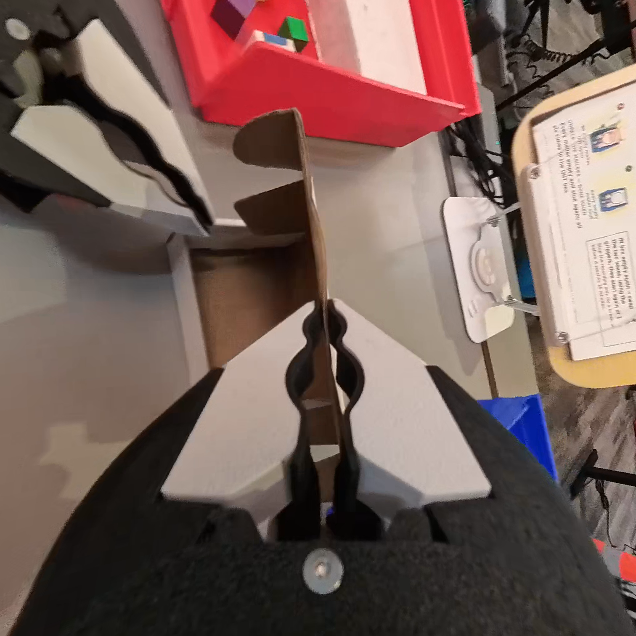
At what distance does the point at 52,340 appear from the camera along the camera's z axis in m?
0.219

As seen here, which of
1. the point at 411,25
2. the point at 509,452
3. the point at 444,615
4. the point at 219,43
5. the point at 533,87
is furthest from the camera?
the point at 533,87

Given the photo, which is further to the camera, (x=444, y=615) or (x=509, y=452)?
(x=509, y=452)

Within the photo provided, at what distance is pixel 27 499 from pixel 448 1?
577 millimetres

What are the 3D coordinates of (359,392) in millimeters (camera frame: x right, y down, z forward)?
(11, 20, 86)

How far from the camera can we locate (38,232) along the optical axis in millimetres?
223

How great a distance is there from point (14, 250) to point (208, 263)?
0.375 ft

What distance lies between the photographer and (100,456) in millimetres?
223

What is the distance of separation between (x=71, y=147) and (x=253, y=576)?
0.180m

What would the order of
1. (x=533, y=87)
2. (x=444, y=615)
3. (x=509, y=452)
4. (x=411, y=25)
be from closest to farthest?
(x=444, y=615) < (x=509, y=452) < (x=411, y=25) < (x=533, y=87)

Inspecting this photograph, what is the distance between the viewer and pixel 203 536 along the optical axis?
2.23 inches

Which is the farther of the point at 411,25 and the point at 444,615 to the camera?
the point at 411,25

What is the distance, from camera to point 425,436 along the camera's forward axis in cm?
7.3

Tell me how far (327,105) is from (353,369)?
0.284m

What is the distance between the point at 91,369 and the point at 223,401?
0.629ft

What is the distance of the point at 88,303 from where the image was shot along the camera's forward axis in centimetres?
23.3

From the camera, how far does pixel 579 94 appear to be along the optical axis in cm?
37.1

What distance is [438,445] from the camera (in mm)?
70

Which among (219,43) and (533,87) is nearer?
(219,43)

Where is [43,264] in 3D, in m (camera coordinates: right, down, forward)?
(-0.172, -0.032, 0.222)

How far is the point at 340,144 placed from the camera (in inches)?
15.51

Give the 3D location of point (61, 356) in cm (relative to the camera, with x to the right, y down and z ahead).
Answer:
(-16.2, 2.6, 22.0)

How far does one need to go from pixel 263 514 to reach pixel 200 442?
20 millimetres
